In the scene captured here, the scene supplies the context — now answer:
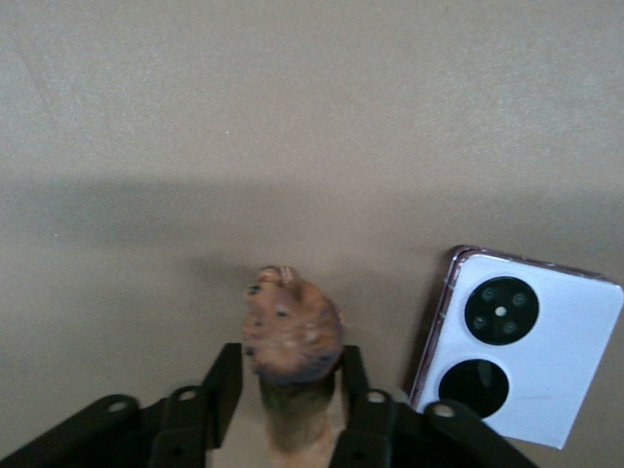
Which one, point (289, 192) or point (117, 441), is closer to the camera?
point (117, 441)

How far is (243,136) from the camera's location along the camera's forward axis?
0.159 m

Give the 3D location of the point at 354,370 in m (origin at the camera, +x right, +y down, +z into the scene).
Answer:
(0.014, 0.048, 0.137)

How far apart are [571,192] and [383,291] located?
0.289 feet

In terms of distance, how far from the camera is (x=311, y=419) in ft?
0.446

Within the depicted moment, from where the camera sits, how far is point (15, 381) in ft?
0.628

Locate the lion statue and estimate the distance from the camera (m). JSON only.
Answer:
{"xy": [291, 332], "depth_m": 0.121}

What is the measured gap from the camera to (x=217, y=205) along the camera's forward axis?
0.166 meters

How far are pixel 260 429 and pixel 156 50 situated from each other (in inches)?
7.09

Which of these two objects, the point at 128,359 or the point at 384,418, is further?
the point at 128,359

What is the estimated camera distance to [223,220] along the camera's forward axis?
6.59 inches

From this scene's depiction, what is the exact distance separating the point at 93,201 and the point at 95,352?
2.97 inches

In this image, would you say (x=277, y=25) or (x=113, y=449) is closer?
(x=113, y=449)

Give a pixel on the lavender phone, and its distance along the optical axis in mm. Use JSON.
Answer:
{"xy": [514, 345], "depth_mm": 154}

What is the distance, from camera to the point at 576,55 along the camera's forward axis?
5.70 inches

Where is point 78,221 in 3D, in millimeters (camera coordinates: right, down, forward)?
(-108, -8, 172)

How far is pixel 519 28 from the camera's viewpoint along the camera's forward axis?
0.144 metres

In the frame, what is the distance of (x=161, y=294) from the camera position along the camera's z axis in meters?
0.177

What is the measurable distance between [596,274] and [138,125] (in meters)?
0.205
